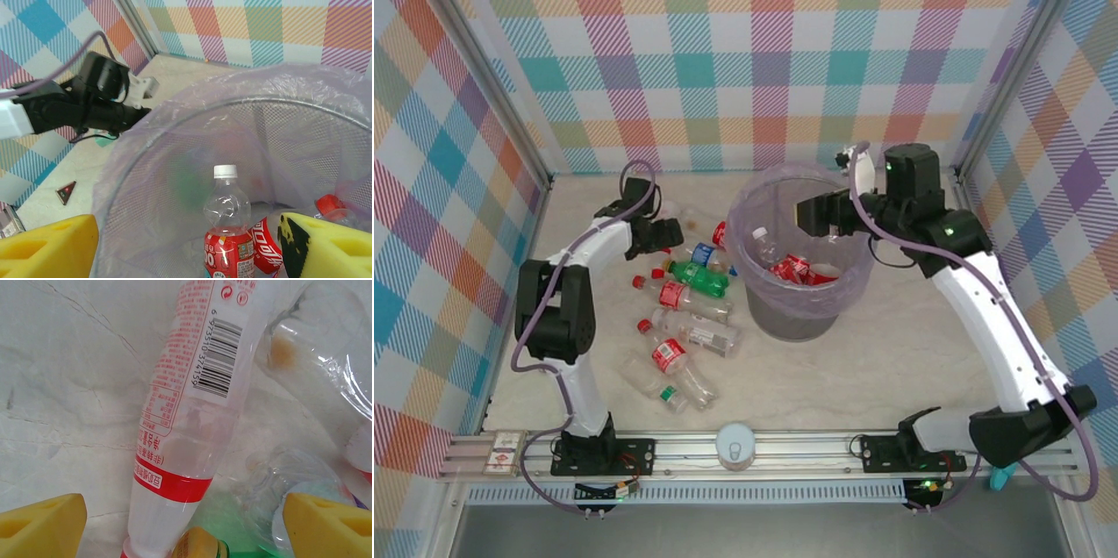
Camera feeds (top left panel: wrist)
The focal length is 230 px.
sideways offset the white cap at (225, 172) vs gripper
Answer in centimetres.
Looks like 5.3cm to the right.
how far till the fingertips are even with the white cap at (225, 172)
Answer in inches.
Roughly 7.1in.
